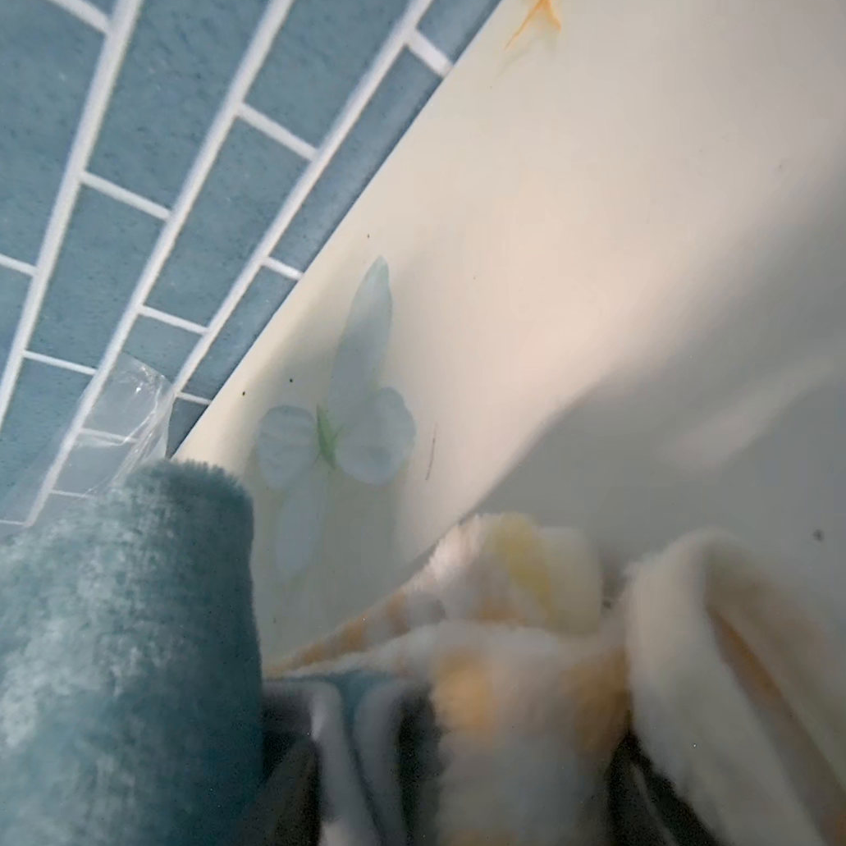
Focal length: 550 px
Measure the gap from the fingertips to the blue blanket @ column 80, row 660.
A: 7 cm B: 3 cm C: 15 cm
A
